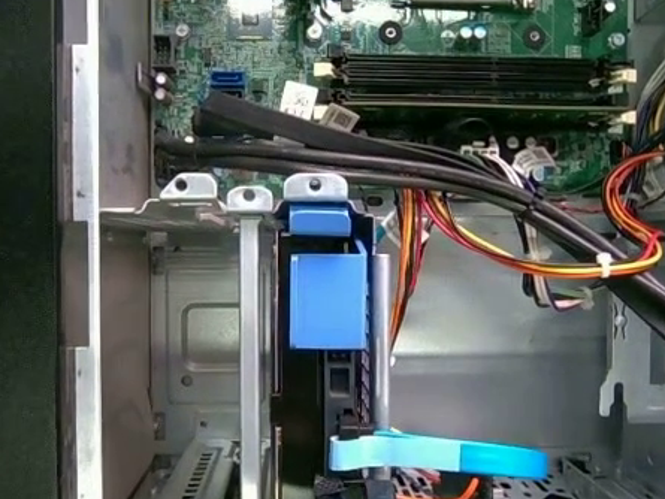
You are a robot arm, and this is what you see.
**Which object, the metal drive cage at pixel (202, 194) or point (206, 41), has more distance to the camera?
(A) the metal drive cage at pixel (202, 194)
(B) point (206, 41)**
B

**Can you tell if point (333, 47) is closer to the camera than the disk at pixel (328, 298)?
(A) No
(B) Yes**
A

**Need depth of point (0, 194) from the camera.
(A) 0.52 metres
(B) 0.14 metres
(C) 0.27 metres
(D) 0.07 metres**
B

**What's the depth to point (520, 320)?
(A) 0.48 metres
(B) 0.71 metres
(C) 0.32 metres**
C

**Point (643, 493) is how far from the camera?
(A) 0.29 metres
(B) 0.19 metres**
A

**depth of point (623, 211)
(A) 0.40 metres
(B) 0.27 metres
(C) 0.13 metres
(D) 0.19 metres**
B

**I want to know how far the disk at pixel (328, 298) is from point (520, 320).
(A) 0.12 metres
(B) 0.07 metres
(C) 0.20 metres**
C

